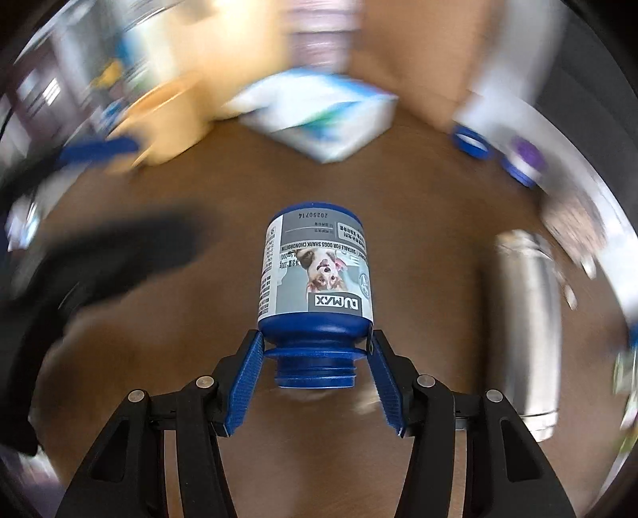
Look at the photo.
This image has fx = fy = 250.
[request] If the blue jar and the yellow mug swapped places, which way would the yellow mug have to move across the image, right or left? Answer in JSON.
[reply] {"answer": "right"}
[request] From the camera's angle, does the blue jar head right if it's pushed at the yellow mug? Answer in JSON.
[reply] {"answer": "no"}
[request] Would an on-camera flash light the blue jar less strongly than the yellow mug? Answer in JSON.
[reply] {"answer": "no"}
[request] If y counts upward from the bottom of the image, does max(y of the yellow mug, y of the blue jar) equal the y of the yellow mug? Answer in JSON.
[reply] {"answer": "yes"}
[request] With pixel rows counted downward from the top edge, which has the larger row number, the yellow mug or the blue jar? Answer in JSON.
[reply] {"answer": "the blue jar"}
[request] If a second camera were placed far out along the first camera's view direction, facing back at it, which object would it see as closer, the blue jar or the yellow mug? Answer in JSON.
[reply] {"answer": "the yellow mug"}
